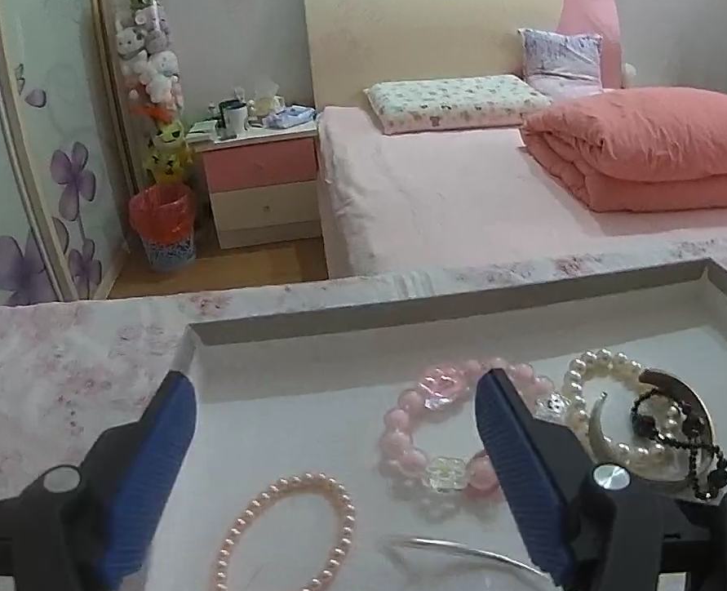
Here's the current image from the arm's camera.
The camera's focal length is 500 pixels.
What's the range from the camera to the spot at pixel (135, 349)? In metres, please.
Maybe 0.287 m.
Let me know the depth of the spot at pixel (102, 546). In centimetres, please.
Roughly 6.4 cm.
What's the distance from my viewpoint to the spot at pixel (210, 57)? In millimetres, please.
Close to 1867 mm.
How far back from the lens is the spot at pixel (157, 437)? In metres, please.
0.091 m, roughly.
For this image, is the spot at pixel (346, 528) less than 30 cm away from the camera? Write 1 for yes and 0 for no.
1
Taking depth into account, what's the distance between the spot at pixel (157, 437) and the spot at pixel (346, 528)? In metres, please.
Roughly 0.114 m.
